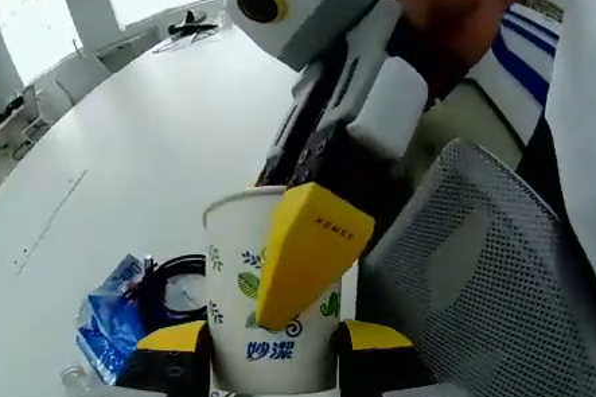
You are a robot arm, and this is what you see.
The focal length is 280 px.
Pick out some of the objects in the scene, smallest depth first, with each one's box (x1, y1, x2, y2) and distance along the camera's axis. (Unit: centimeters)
- blue plastic bag: [75, 254, 145, 384]; 23.3 cm
- black coiled cable: [128, 254, 207, 334]; 27.2 cm

